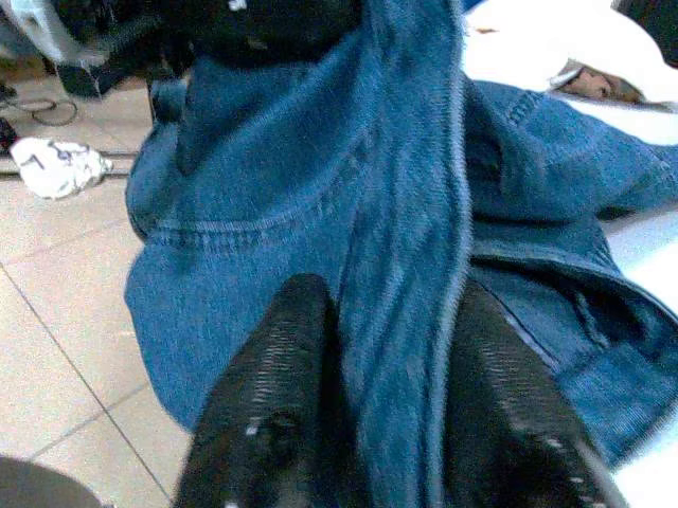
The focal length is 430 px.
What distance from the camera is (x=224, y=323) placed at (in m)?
0.126

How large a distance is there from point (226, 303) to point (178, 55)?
9.8 centimetres

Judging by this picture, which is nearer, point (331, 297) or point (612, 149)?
point (331, 297)

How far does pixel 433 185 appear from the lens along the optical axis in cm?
7.5

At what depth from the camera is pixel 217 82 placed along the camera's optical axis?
15.4 cm

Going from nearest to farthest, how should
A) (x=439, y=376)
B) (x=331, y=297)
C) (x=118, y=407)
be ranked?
(x=439, y=376) < (x=331, y=297) < (x=118, y=407)

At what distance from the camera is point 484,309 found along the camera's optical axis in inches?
2.77

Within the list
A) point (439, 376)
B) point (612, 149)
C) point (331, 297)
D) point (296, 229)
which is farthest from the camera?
point (612, 149)

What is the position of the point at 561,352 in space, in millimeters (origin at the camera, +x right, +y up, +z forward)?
(80, -37, 152)

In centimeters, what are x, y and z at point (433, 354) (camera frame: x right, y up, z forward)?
(1.5, -1.6, 6.5)

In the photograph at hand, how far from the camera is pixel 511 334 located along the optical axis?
0.065 m

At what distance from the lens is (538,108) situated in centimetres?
20.2

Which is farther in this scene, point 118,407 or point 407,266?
point 118,407

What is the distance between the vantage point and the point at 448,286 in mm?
68

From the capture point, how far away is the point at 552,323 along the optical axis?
16.0 centimetres

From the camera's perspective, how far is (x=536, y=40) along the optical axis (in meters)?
0.425

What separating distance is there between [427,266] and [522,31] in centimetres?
45.2

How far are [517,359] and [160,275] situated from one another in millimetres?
123

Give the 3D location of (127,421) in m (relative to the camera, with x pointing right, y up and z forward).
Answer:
(-0.418, -0.339, 0.834)

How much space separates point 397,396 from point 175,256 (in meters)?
0.105

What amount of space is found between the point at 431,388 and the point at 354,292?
2.9 centimetres

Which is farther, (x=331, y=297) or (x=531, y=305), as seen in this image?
(x=531, y=305)
